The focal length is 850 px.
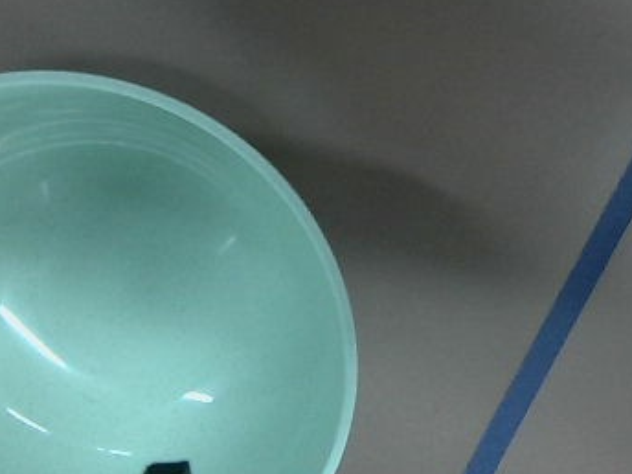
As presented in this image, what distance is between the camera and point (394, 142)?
0.885 ft

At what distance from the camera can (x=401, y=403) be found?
291 mm

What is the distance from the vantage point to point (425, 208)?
0.27 meters

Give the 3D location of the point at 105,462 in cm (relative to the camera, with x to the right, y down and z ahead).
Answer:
(-6.4, 6.9, 27.3)

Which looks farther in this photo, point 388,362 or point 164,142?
point 388,362

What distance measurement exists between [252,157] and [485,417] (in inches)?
5.58

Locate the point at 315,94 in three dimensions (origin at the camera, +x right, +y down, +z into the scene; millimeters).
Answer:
(0, -45, 267)

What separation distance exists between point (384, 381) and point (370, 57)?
0.353 feet

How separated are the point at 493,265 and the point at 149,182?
113 mm

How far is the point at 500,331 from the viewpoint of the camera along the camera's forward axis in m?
0.28

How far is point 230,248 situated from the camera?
10.50 inches

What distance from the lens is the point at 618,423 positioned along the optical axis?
0.29m

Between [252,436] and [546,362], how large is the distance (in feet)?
0.33

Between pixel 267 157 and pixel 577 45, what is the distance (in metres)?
0.10

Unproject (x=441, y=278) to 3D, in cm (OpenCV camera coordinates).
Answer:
(4.1, 1.4, 28.0)

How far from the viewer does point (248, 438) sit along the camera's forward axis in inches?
10.32

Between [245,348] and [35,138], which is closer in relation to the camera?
[35,138]

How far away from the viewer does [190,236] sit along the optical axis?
0.876 ft

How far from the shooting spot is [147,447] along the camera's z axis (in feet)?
0.91

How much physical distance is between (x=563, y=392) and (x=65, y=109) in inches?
7.18
